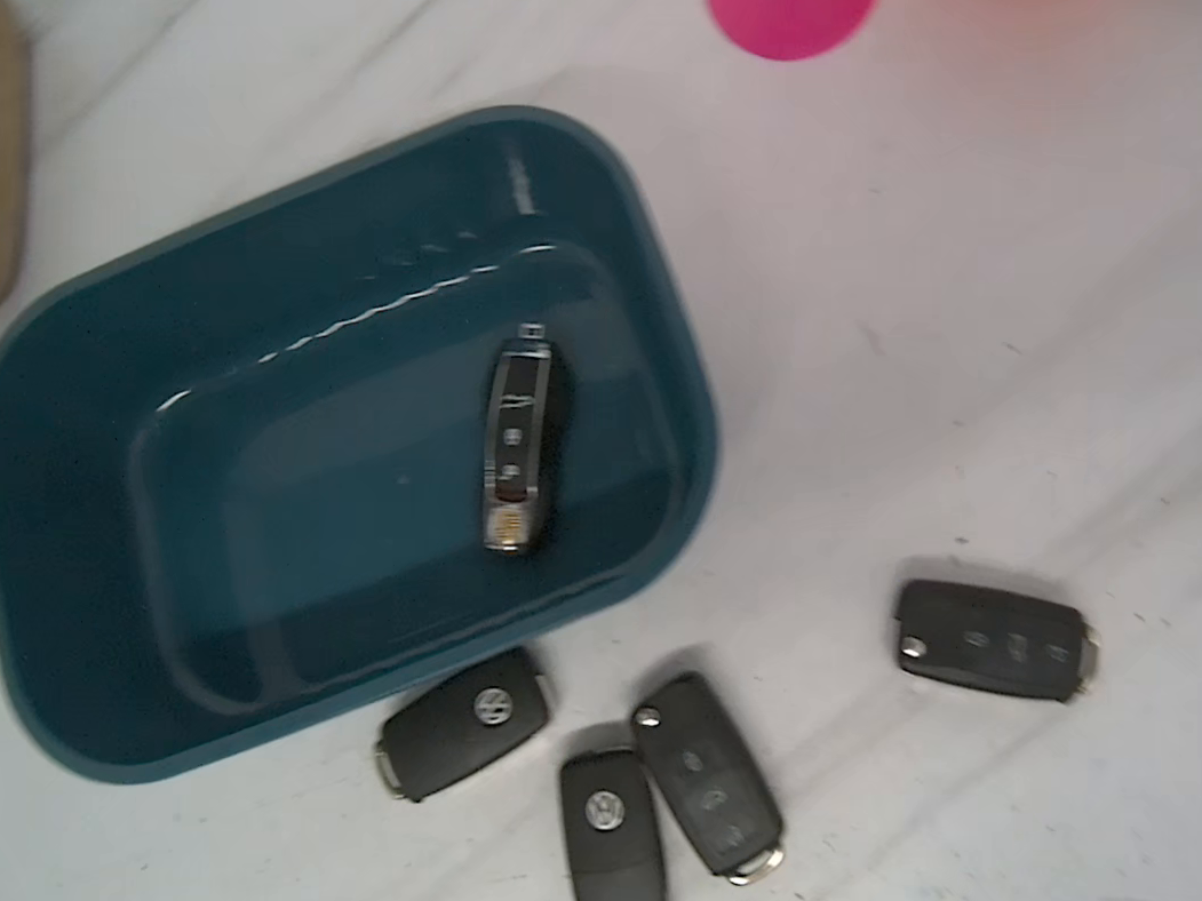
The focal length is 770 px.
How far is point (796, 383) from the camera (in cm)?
30.1
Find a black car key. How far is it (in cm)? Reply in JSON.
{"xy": [697, 755], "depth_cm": 26.6}
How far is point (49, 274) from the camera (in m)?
0.35
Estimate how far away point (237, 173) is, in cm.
34.7
